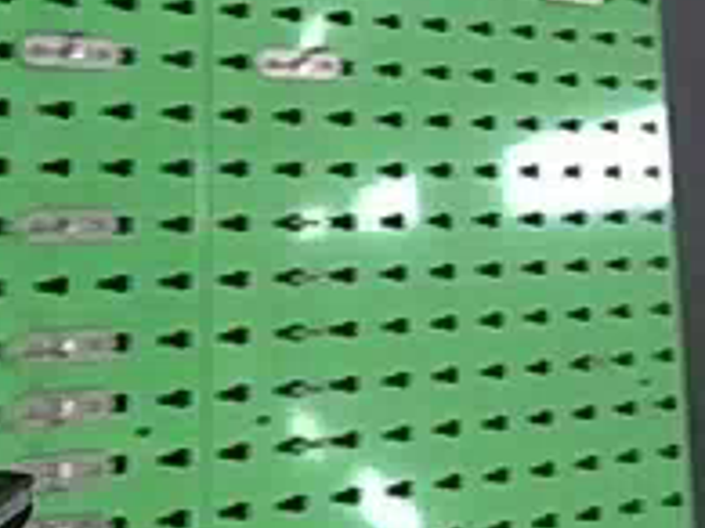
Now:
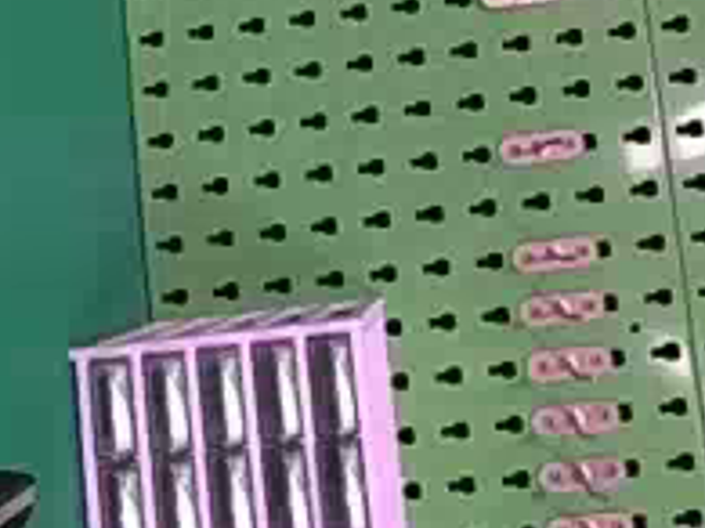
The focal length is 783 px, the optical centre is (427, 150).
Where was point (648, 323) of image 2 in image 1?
[159, 427]
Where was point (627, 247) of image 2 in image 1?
[147, 343]
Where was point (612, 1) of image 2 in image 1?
[172, 81]
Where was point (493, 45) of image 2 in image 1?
[29, 106]
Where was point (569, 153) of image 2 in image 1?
[98, 235]
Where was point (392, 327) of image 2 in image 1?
out of view
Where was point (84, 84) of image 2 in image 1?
out of view
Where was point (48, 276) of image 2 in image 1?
out of view
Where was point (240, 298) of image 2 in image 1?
out of view
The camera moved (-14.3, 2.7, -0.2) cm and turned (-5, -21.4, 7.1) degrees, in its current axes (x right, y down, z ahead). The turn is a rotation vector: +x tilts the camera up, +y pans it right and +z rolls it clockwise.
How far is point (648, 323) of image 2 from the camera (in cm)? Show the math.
Same point in image 1: (159, 427)
Lens distortion: small
Corrected for the turn = (159, 427) rotated by (5, 21.4, -7.1) degrees = (493, 352)
Parallax in x = 493 - 648 = -155 px
Pixels from centre = 493 - 427 = 66 px
Depth = (focal length · move right - pixels from centre · move ahead) / parallax = (783 · (-14.3) - 66 · (-0.2)) / (-155) = (-11196.9 - (-13.2)) / (-155) = -11183.7 / (-155) = 72.2 cm
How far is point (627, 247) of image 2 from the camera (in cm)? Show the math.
Same point in image 1: (147, 343)
Lens distortion: small
Corrected for the turn = (147, 343) rotated by (5, 21.4, -7.1) degrees = (472, 276)
Parallax in x = 472 - 627 = -155 px
Pixels from centre = 472 - 427 = 45 px
Depth = (focal length · move right - pixels from centre · move ahead) / parallax = (783 · (-14.3) - 45 · (-0.2)) / (-155) = (-11196.9 - (-9)) / (-155) = -11187.9 / (-155) = 72.2 cm
